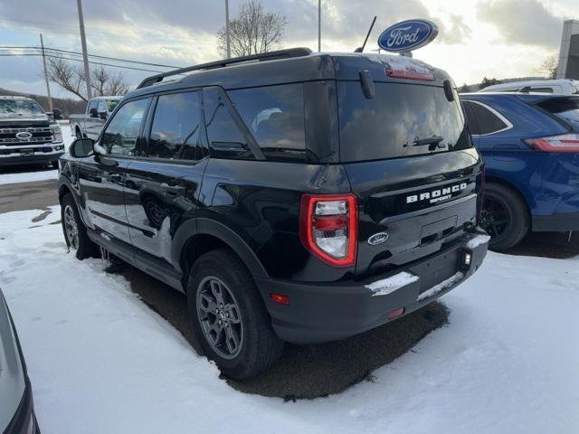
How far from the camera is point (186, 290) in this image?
293cm

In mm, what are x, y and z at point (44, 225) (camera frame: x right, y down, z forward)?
(-3532, 124, 6039)

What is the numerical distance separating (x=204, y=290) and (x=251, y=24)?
31434 mm

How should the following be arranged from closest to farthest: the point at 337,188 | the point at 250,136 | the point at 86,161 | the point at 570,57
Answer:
1. the point at 337,188
2. the point at 250,136
3. the point at 86,161
4. the point at 570,57

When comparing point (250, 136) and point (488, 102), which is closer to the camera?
point (250, 136)

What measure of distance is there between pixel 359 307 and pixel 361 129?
0.91 meters

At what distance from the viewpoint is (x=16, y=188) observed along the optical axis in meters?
9.41

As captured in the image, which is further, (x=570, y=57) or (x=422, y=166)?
(x=570, y=57)

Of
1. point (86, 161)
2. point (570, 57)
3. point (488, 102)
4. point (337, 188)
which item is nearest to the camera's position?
point (337, 188)

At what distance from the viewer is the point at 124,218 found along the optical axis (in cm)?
353

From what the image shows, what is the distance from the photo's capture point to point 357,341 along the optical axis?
305 cm

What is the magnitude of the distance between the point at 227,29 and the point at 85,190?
63.4ft

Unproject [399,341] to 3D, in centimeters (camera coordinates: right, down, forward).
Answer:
(79, 90, 302)

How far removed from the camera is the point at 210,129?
2.64 m

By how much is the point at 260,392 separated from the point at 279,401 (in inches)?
6.0

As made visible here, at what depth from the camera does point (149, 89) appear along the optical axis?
10.9 ft

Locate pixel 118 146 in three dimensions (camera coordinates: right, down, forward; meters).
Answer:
(-1.50, -0.62, 3.69)

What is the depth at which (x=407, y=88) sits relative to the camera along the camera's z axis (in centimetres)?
250

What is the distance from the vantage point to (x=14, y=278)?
13.1ft

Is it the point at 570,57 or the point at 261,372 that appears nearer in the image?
the point at 261,372

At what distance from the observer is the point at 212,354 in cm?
273

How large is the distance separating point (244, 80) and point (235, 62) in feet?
0.91

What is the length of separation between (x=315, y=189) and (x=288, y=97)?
58cm
